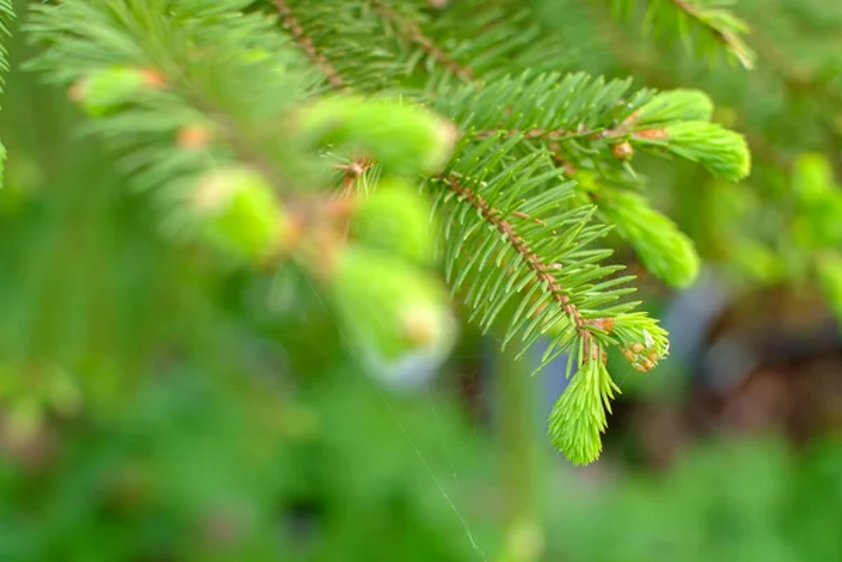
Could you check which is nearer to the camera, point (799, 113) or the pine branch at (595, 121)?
The pine branch at (595, 121)
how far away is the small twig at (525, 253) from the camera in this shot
26 cm
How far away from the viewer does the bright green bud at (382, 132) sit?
21 cm
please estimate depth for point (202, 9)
25 cm
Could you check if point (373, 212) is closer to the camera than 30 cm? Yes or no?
Yes
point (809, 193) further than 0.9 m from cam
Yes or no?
No
